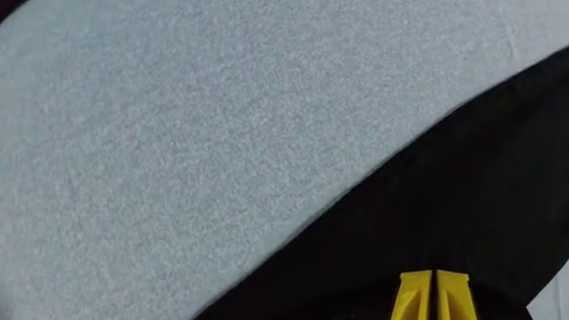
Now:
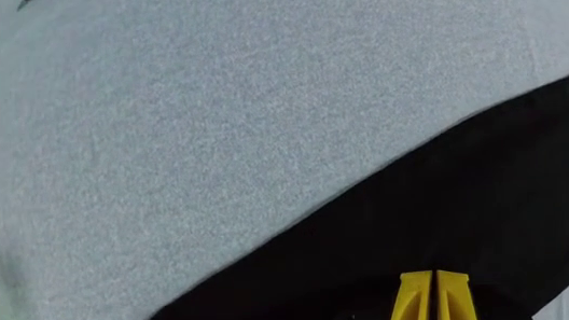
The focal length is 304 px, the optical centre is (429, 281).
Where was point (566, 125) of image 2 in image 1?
[547, 109]
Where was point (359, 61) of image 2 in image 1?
[339, 64]
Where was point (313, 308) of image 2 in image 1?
out of view
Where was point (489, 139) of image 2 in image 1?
[476, 131]
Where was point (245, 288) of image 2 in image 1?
[249, 309]
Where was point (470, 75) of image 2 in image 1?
[451, 68]
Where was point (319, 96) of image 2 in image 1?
[302, 103]
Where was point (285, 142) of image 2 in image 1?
[272, 155]
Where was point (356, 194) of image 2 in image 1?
[350, 201]
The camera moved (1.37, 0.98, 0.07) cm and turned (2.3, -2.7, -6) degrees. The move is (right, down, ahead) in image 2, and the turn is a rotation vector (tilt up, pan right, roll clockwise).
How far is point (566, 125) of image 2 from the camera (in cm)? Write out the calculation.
Same point in image 1: (547, 109)
Lens distortion: too large to triangulate
Depth by eye ~ 32.0 cm
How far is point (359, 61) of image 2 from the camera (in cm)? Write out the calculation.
Same point in image 1: (339, 64)
Lens distortion: too large to triangulate
Depth by eye ~ 20.4 cm
